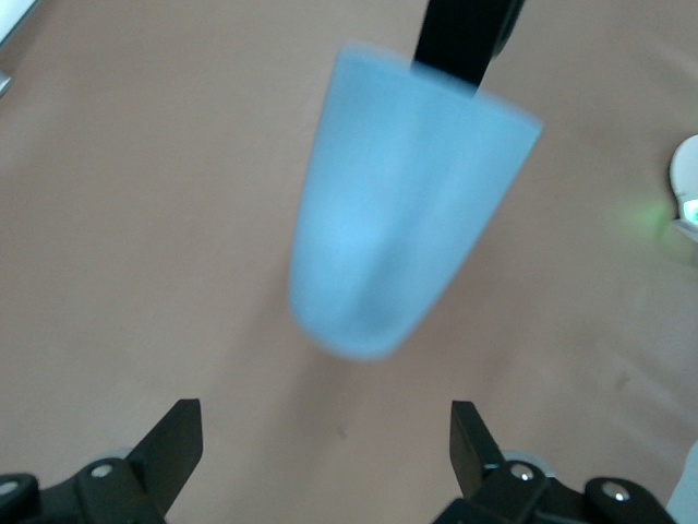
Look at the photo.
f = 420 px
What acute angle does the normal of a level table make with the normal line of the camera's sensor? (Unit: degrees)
About 9 deg
